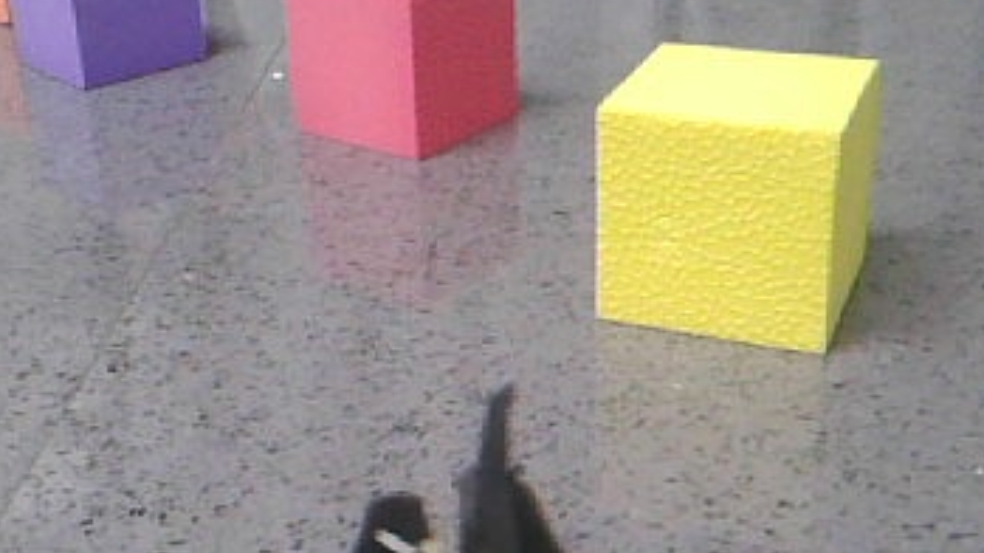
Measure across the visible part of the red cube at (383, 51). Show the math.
Real size ≈ 8.2 cm
Opposite edges: (290, 54), (513, 47)
Apparent size = √((513 − 290)² + (54 − 47)²) = 223 px
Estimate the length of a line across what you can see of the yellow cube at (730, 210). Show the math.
Real size ≈ 7.9 cm
Opposite edges: (720, 338), (744, 51)
Apparent size = √((744 − 720)² + (338 − 51)²) = 288 px
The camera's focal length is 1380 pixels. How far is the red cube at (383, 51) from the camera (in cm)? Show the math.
Distance = focal length × real size ÷ apparent size = 1380 × 8.2 ÷ 223 = 50.7 cm
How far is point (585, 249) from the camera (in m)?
0.412
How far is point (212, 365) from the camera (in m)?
0.356
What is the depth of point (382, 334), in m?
0.369
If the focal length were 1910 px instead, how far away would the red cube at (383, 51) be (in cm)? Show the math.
Distance = focal length × real size ÷ apparent size = 1910 × 8.2 ÷ 223 = 70.2 cm
